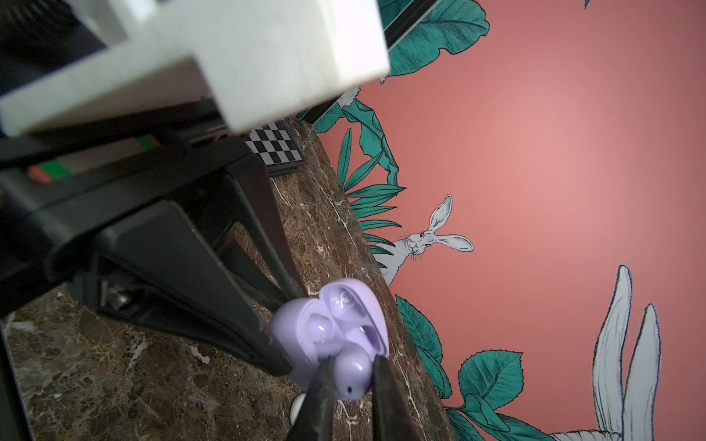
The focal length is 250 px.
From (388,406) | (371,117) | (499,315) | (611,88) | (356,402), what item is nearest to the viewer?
(388,406)

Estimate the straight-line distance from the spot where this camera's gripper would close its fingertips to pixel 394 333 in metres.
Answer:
0.681

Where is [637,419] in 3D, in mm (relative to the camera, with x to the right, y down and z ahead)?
(698, 436, 597)

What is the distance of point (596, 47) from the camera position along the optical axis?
1.802ft

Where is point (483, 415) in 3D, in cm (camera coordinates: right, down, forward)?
(41.4, 54.4, 76.2)

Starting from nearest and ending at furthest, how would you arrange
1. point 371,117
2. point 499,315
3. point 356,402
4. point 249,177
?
point 249,177 → point 356,402 → point 499,315 → point 371,117

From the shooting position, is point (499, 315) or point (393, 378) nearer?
point (393, 378)

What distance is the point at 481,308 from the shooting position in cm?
72.9

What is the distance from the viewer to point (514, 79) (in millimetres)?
625

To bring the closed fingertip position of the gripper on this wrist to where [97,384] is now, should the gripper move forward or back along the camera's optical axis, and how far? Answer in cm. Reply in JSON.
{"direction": "forward", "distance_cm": 15.5}

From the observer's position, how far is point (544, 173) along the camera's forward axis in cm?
62.2

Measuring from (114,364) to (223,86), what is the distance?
0.360 m

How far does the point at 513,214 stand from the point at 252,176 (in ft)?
2.415

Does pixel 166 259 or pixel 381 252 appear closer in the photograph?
pixel 166 259

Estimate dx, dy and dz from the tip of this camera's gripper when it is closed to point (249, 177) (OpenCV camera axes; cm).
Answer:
(-4.3, -7.0, 1.0)

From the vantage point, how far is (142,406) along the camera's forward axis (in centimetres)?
26.9

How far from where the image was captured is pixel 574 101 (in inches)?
22.76

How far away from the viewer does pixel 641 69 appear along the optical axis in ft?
1.714

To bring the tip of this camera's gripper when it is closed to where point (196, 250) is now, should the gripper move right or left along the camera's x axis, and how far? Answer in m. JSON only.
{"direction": "left", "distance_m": 0.051}

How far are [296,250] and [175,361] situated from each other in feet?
0.928

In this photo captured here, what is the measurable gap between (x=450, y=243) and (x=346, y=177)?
0.402 metres

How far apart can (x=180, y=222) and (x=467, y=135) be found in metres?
0.759

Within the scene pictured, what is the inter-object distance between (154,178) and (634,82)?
2.806 ft

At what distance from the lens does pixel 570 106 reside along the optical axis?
58.3cm

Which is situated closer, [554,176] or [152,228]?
[152,228]

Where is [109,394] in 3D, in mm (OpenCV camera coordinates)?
(-249, 161, 254)

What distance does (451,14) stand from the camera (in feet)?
2.193
